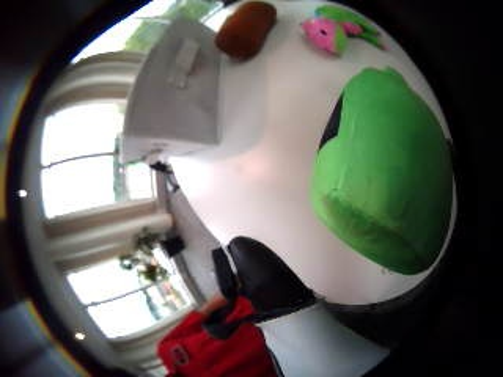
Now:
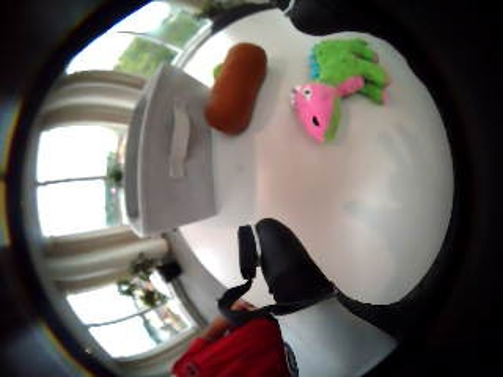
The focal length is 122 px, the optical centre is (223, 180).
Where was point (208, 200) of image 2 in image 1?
[212, 124]
